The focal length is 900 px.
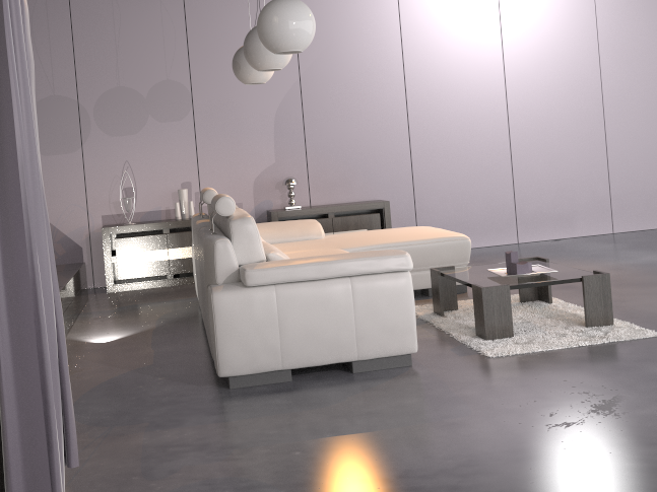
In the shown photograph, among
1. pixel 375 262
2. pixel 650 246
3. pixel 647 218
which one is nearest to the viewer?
pixel 375 262

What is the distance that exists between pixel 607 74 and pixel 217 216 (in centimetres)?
517

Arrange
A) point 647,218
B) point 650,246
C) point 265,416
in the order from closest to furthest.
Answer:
1. point 265,416
2. point 650,246
3. point 647,218

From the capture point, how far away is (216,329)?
405cm

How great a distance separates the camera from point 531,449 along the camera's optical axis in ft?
9.84

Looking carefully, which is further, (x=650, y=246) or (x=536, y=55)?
(x=536, y=55)

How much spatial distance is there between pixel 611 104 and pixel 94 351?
5821mm

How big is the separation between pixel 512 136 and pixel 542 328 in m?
4.18

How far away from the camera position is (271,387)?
4.09m

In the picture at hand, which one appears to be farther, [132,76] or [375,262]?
[132,76]

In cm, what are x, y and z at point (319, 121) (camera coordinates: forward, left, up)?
(830, 8, 116)

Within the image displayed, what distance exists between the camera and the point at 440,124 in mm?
8503

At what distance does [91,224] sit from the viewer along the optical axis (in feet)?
26.3

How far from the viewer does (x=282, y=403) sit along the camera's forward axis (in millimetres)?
3809

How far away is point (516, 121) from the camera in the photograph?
28.4 ft

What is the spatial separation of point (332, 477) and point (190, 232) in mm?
5067

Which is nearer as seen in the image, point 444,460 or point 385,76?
point 444,460

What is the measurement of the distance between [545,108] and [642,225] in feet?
5.07

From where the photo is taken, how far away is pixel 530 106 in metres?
8.65

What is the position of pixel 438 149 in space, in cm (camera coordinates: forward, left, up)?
(852, -105, 92)

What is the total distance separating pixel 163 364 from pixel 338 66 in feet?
14.2

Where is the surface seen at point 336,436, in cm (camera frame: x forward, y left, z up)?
(331, -3, -68)

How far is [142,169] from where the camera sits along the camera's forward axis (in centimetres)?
805
